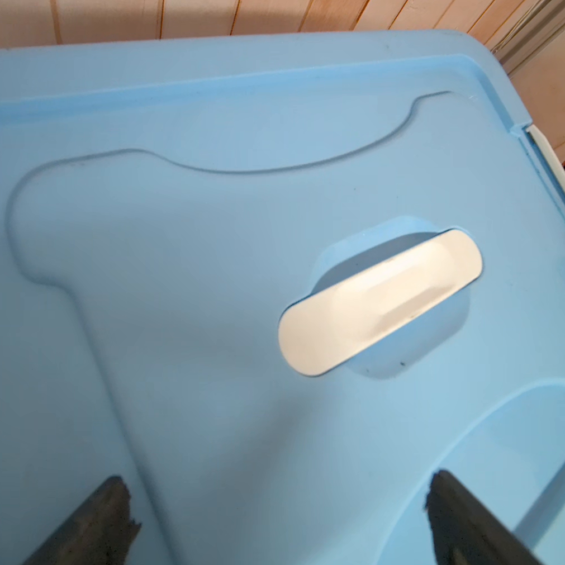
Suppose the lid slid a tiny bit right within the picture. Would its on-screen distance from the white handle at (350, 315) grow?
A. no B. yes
A
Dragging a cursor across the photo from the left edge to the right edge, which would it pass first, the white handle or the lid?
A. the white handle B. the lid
B
